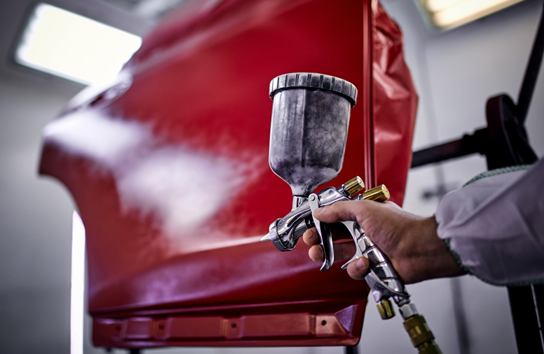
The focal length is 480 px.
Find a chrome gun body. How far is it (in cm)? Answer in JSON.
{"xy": [363, 244], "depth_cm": 53.5}
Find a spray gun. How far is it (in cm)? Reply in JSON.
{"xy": [316, 166], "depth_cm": 54.6}
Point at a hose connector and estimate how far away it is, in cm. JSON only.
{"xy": [421, 335], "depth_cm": 47.1}
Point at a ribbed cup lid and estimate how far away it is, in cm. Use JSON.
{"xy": [314, 84], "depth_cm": 54.2}
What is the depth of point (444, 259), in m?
0.533
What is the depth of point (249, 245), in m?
0.734
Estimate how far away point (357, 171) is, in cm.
66.1
